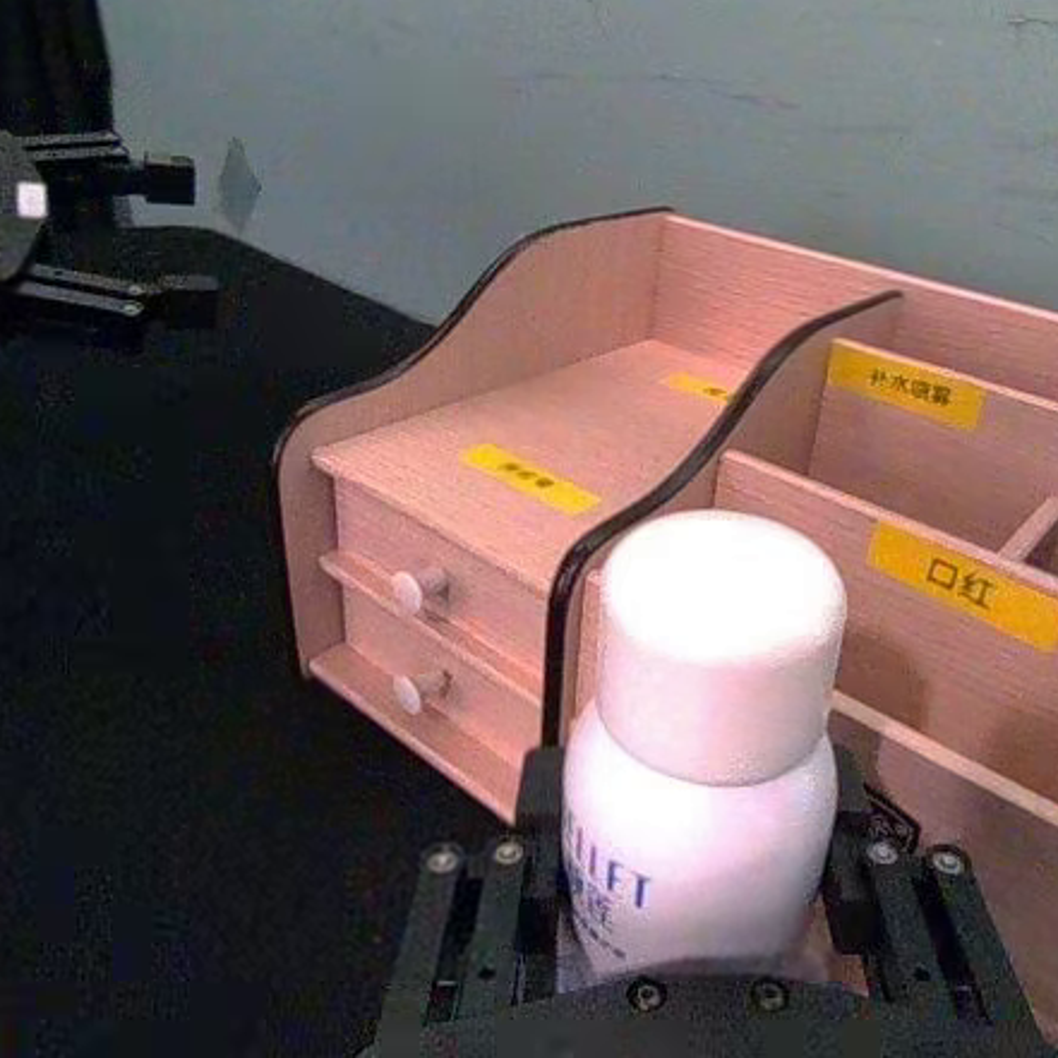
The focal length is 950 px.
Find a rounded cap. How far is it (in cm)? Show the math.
Location: (723, 603)
Opposite edges: (714, 783), (728, 513)
Span in pixels = √((728 − 714)² + (783 − 513)²) = 270 px
Actual span ≈ 3.7 cm
Distance = focal length × actual span ÷ span in pixels = 950 × 3.7 ÷ 270 = 13.0 cm
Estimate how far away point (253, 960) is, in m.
0.228
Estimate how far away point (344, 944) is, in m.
0.234
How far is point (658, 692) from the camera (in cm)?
11.9
